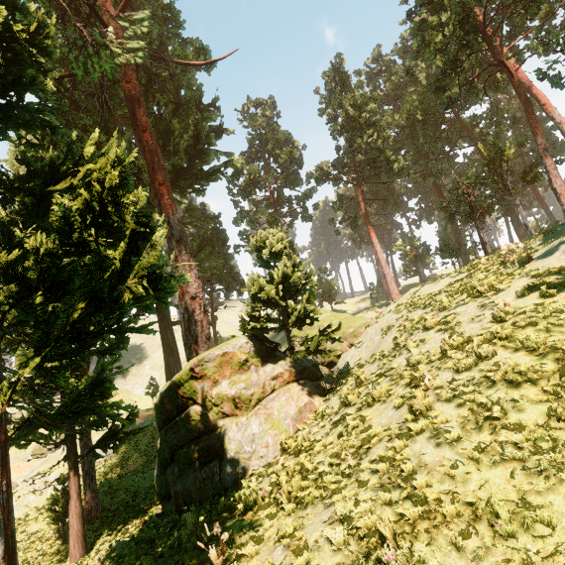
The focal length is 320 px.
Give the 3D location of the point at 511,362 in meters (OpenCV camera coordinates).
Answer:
(4.96, 1.71, 7.16)

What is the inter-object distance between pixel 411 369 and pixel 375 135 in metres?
30.4

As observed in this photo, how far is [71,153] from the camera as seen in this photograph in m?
7.68

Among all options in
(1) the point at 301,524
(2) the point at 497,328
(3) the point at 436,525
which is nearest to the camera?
(3) the point at 436,525

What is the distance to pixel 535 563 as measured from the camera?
13.2 feet

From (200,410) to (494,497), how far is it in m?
10.8

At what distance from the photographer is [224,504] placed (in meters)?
9.88

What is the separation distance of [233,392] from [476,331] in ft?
29.6

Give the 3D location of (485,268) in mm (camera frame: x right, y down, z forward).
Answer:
(10028, -756, 16163)

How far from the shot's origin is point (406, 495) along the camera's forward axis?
562cm

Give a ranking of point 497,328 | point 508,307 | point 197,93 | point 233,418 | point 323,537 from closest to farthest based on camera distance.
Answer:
point 323,537 < point 497,328 < point 508,307 < point 233,418 < point 197,93

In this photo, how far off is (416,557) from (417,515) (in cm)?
61

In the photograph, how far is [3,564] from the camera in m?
5.81

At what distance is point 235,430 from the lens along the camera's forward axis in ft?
40.9

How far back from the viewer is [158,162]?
61.2 feet

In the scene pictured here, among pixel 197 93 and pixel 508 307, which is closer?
pixel 508 307

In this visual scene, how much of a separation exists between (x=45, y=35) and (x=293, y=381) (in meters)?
14.4

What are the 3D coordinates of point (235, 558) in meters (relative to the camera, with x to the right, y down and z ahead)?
(-0.98, 5.63, 6.66)

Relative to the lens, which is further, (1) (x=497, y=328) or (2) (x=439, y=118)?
(2) (x=439, y=118)

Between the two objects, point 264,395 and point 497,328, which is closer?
point 497,328

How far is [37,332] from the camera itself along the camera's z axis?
5575mm

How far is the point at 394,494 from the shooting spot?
5629mm

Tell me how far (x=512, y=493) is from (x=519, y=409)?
1.74 m
